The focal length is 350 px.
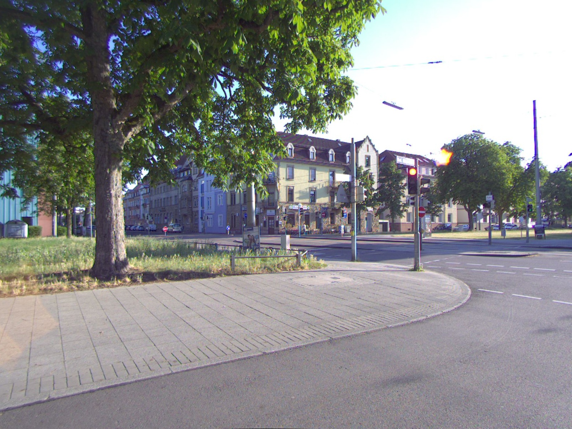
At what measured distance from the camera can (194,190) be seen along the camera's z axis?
254 ft

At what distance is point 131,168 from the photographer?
11842 mm

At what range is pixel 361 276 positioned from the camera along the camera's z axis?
8.71m

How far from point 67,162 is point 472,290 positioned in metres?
12.7

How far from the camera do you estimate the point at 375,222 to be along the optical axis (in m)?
68.2

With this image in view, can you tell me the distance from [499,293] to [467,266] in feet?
15.5

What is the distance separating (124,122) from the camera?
781 centimetres

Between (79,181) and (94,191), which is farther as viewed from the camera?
(79,181)

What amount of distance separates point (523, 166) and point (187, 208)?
65804mm

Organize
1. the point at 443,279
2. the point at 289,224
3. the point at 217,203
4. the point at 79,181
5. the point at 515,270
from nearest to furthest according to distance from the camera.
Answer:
the point at 443,279
the point at 515,270
the point at 79,181
the point at 289,224
the point at 217,203

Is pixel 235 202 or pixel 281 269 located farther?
pixel 235 202

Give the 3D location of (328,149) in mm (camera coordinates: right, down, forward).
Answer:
(7272, -10982, 62123)

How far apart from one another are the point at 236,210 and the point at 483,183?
40391 millimetres

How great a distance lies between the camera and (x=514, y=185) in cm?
6180

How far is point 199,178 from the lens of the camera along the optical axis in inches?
2956

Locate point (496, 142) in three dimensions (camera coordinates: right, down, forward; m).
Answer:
(34.40, -11.36, 59.45)

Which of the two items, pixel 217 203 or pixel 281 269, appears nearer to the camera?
pixel 281 269

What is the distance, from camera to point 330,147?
6238cm

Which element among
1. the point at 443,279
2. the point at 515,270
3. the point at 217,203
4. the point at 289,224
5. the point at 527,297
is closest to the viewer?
the point at 527,297

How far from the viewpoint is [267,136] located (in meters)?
10.1

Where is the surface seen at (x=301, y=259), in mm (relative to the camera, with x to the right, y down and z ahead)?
(476, 1369, 11232)

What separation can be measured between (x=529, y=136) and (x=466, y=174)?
3202 centimetres

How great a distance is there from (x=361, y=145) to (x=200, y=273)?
6189cm
